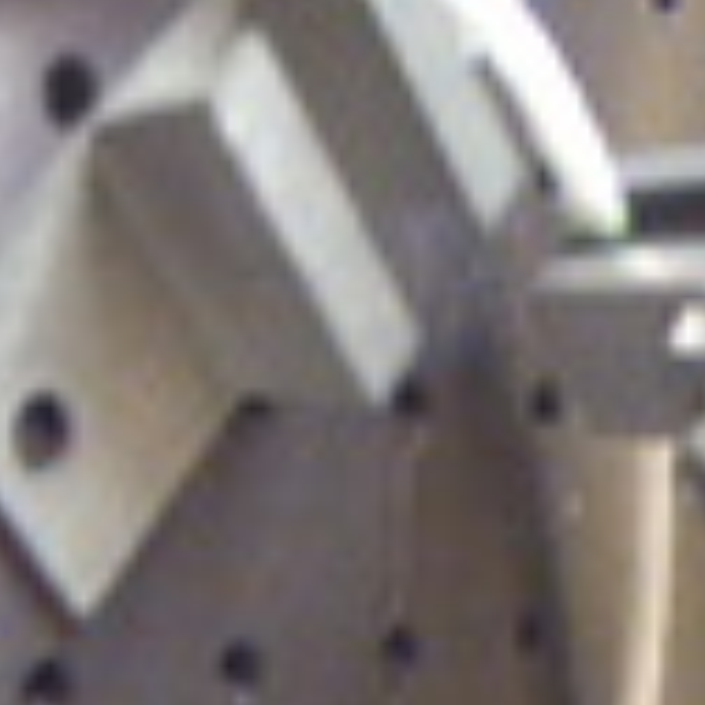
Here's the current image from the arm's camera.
Prompt: Estimate how far from the lens the spot at pixel <296, 195> is.
Options: 0.11 meters | 0.04 meters | 0.06 meters | 0.18 meters
Response: 0.11 meters

Prompt: For this image, is the fixture @ <240, 229> less than 0.06 meters away from the camera?
Options: No | Yes
Response: No

Prompt: what is distance of the spot at pixel <5, 330> to the camera
Options: 0.22 meters | 0.12 meters
Response: 0.12 meters

Prompt: How far off is the spot at pixel <173, 442> from whoever took this picture?
Options: 0.19 meters | 0.05 meters | 0.08 meters | 0.13 meters
Response: 0.13 meters

Prompt: Distance of the spot at pixel <352, 5> from the lens?
Options: 0.11 meters | 0.20 meters
Response: 0.11 meters

